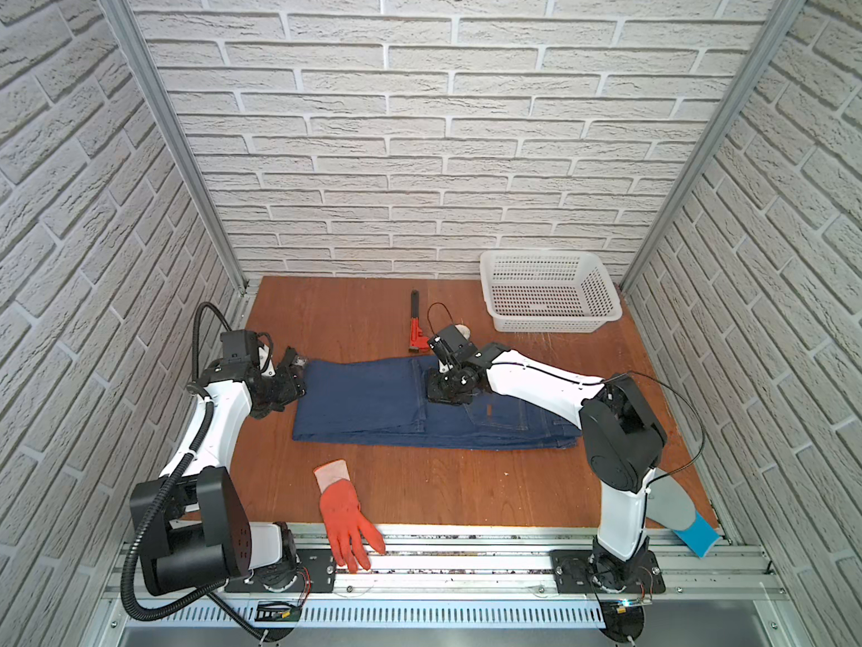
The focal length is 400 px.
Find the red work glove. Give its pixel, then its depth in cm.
(349, 531), 78.3 cm
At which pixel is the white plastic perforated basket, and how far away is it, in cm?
(568, 291), 124.1 cm
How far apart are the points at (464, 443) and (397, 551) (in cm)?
26.0
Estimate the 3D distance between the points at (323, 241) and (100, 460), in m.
0.720
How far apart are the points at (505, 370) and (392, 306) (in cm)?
61.0
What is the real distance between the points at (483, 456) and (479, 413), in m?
0.100
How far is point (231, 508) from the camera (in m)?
0.426
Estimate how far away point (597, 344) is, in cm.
111.9
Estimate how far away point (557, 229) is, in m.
1.145
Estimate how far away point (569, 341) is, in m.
1.120
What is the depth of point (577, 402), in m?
0.536
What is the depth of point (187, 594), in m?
0.440
